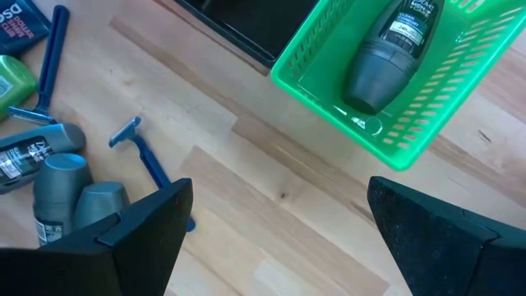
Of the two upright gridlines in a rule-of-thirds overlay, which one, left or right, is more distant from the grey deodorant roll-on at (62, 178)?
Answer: right
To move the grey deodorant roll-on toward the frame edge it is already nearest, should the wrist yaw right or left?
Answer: right
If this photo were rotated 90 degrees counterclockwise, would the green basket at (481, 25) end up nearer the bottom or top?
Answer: top
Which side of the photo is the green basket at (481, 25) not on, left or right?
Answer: left
